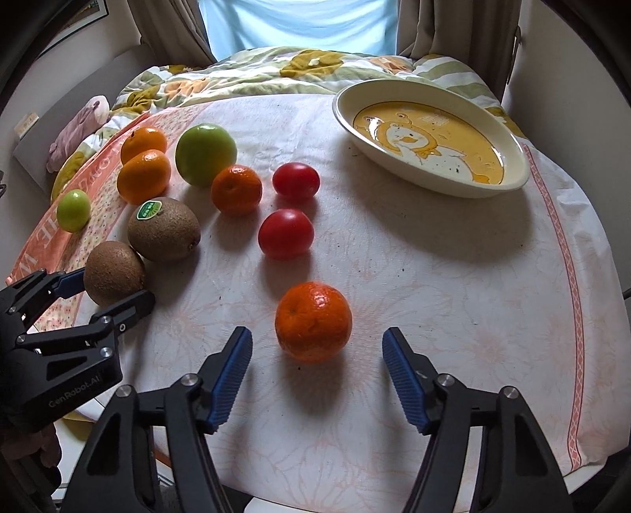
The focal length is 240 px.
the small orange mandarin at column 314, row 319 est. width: 3.5 centimeters.
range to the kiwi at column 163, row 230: 13.1 centimeters.
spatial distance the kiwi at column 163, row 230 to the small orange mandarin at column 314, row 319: 11.2 centimeters.
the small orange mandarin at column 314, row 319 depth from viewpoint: 10.0 centimeters.
